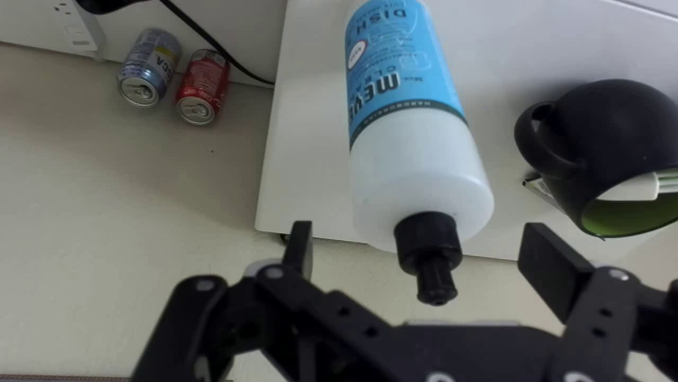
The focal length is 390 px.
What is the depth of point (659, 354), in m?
0.113
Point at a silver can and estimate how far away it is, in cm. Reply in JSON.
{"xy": [146, 70], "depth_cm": 53.9}
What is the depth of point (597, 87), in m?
0.309
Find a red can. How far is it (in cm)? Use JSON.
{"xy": [203, 86], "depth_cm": 56.7}
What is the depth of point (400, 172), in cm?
15.8
